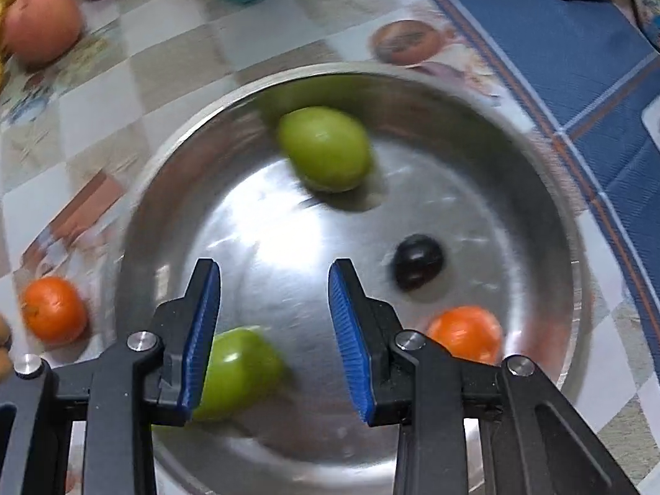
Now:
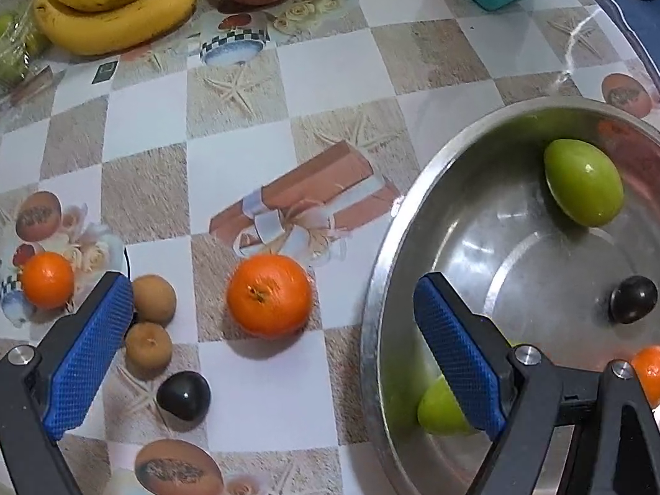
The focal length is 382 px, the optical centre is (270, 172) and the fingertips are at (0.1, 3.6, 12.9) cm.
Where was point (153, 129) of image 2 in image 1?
out of view
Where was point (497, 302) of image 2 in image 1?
[248, 286]
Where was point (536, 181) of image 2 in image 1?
[285, 158]
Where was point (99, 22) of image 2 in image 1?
out of view
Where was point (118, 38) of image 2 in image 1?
out of view
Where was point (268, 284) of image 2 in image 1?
[38, 301]
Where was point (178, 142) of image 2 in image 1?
out of view
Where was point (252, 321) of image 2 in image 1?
[37, 331]
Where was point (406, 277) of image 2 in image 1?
[140, 277]
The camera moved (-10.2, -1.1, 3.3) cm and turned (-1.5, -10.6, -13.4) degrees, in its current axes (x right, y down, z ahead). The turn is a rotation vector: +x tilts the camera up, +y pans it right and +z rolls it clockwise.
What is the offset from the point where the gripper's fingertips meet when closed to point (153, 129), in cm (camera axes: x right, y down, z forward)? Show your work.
Same point in image 1: out of view, so can't triangulate
Estimated depth ≈ 24.9 cm
Right of the camera ≈ -8.0 cm
Down from the camera ≈ -2.9 cm
From the fingertips = (right, down, depth) − fingertips = (-8.0, -2.9, 24.9) − (0.1, 3.6, 12.9) = (-8.1, -6.5, 12.0) cm
Between the fingers? no
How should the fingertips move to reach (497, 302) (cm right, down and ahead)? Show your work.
Same point in image 1: (248, 286)
Lens distortion: too large to triangulate
Estimated depth ≈ 15.8 cm
Right of the camera ≈ 11.3 cm
Down from the camera ≈ 6.5 cm
From the fingertips = (right, down, depth) − fingertips = (11.3, 6.5, 15.8) − (0.1, 3.6, 12.9) = (11.2, 2.9, 2.9) cm
Between the fingers? no
